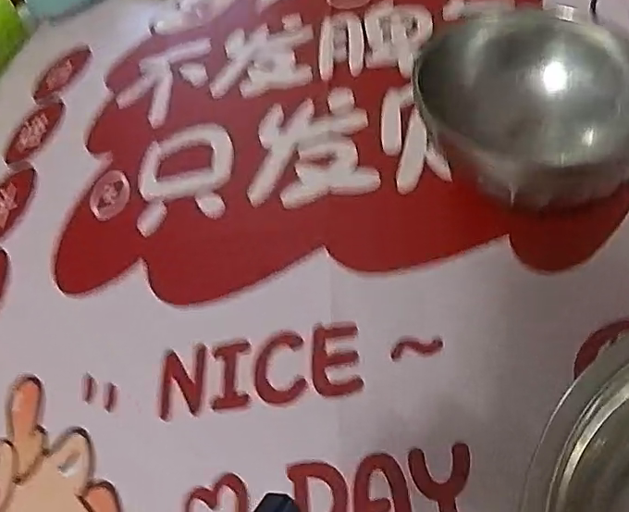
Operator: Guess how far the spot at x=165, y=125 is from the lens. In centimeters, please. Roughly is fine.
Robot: roughly 35 centimeters
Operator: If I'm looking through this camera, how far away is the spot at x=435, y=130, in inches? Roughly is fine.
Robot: roughly 8 inches
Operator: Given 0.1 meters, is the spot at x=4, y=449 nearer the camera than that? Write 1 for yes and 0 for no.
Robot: 0
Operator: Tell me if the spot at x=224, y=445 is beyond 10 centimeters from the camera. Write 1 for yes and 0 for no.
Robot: 1
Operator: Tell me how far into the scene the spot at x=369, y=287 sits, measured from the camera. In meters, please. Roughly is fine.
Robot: roughly 0.25 meters
